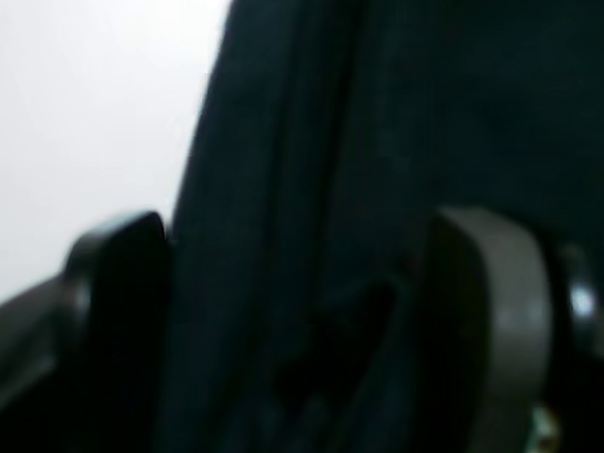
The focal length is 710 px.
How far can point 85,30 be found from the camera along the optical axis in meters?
0.130

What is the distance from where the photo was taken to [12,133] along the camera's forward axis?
4.94 inches

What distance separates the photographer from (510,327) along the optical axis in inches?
3.27

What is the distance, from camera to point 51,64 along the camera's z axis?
5.04 inches

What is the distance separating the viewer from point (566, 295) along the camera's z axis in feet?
0.282

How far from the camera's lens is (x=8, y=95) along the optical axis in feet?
0.414

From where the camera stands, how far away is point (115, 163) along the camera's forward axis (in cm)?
12.7

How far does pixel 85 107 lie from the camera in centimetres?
12.8
